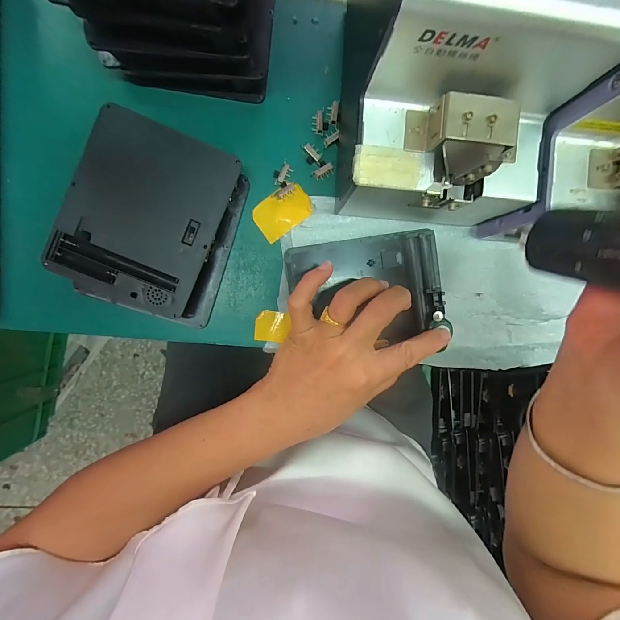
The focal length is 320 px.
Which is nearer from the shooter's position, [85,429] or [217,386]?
[217,386]

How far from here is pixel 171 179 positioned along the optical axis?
24.7 cm

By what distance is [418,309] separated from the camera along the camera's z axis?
280 mm

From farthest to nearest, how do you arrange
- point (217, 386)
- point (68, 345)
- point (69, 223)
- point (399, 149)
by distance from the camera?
point (68, 345) → point (217, 386) → point (69, 223) → point (399, 149)

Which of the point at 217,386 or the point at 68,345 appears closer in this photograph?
the point at 217,386

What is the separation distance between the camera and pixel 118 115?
0.795 ft

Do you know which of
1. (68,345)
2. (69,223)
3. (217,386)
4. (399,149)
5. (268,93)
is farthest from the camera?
(68,345)

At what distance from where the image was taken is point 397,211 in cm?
28.5

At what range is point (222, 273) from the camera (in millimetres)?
274

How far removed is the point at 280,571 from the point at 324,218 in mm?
242

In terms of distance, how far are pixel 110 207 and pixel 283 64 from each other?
0.184 m

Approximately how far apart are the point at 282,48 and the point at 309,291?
0.208 metres

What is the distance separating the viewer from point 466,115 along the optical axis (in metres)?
0.181

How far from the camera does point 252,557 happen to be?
0.178 metres

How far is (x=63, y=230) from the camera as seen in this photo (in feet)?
0.791

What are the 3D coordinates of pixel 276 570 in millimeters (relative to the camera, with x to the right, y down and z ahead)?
(-17, 136, 168)

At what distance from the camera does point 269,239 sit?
0.276 meters

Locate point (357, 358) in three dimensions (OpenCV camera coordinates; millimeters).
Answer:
(34, 35, 231)

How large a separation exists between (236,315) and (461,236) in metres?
0.211

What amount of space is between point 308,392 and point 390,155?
171 mm

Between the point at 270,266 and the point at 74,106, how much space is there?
233 mm

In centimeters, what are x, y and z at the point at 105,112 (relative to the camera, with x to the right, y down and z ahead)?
(-15.2, -14.7, 23.9)
